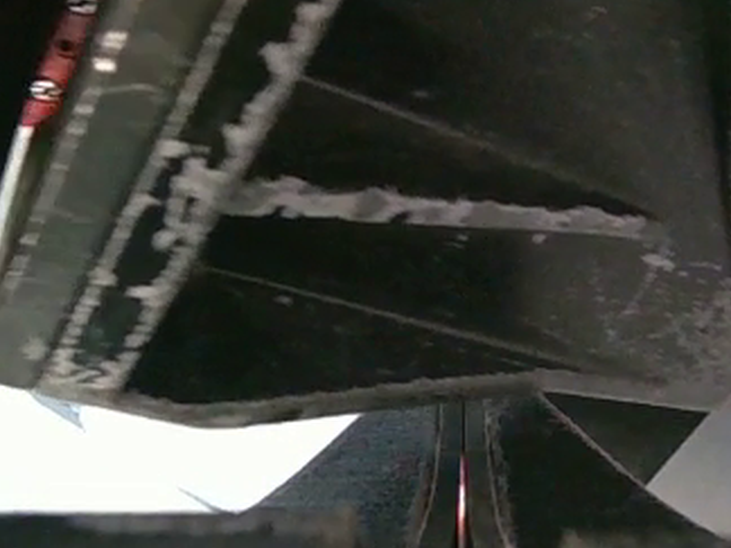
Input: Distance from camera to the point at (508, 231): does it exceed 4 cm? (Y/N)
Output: Y.
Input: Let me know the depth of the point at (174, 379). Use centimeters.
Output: About 7.8 cm.
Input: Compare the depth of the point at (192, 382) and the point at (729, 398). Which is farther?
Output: The point at (729, 398).
